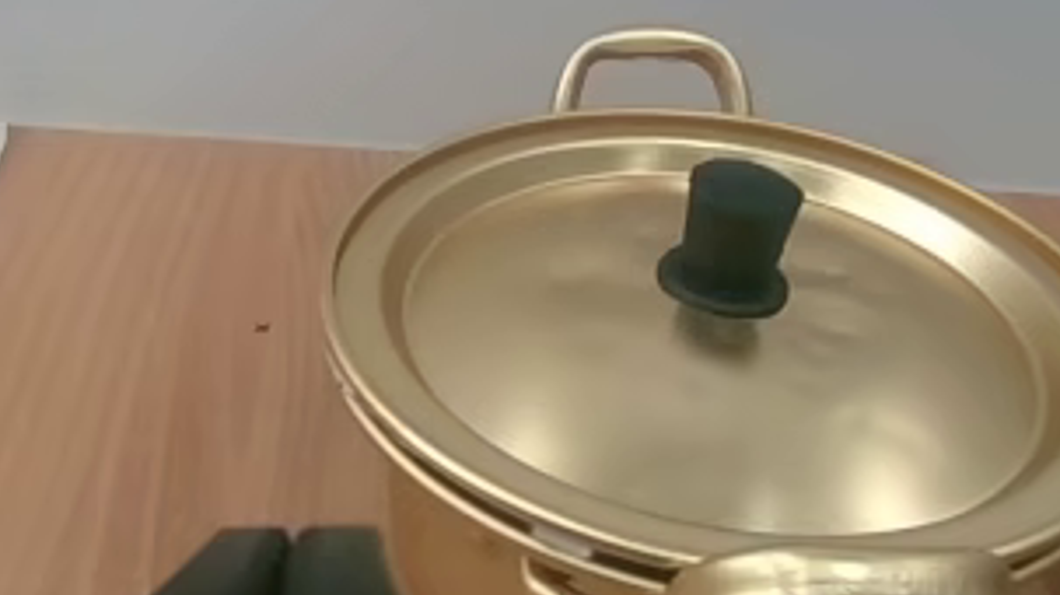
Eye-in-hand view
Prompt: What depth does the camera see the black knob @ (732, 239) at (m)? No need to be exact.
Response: ~0.28 meters

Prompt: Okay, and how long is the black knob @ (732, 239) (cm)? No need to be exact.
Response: ~3 centimeters

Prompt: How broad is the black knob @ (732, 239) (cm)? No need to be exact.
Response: ~2 centimeters

